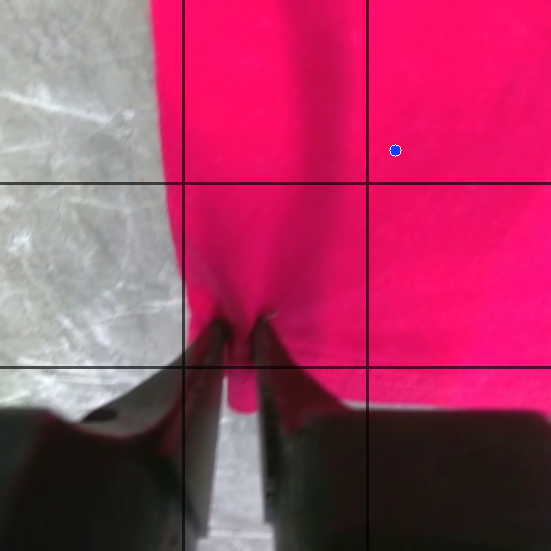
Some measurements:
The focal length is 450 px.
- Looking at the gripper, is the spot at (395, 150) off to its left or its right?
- Right.
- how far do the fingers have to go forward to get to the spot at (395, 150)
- About 1.1 centimeters.
